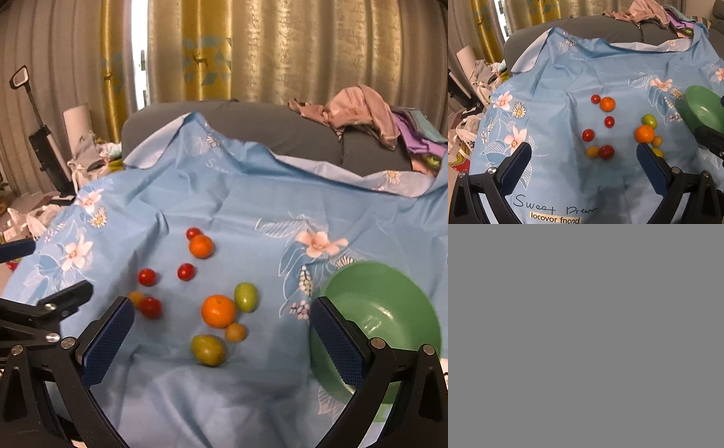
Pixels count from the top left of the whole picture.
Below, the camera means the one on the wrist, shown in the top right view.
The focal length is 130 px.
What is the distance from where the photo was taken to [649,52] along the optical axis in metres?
0.56

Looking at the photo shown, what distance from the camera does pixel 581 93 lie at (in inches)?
14.57

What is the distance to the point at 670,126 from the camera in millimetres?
276

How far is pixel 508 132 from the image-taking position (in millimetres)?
306

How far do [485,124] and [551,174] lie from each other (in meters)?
0.30

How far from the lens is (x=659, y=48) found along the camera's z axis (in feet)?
1.73

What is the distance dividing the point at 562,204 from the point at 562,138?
15.1cm

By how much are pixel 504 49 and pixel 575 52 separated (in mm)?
399

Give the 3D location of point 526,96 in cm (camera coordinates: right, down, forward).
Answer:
(-20.4, -5.3, 39.4)

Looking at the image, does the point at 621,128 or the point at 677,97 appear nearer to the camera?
the point at 621,128

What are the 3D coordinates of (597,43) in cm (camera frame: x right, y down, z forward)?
(5.3, -31.7, 52.1)

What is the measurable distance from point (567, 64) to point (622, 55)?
285 millimetres

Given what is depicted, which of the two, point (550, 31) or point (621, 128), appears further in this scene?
point (550, 31)

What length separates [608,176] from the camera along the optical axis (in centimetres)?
22.3

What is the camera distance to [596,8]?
76.7cm

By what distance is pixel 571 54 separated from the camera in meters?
0.56
